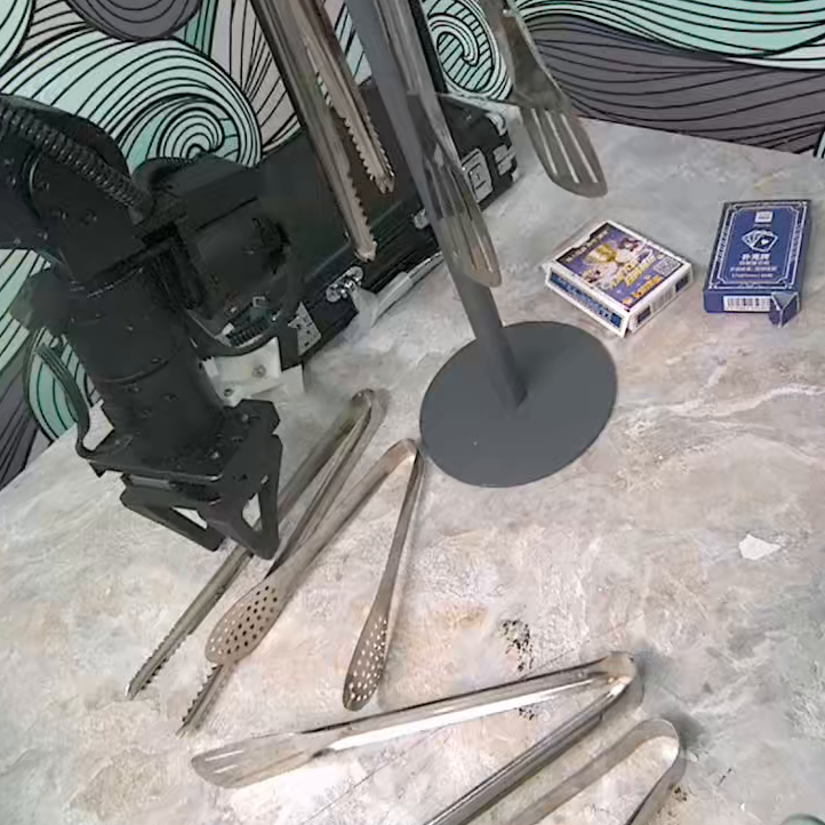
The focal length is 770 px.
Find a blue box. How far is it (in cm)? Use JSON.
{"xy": [759, 258], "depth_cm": 53.8}
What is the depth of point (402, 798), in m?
0.41
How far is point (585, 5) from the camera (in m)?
0.69
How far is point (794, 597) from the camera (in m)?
0.41
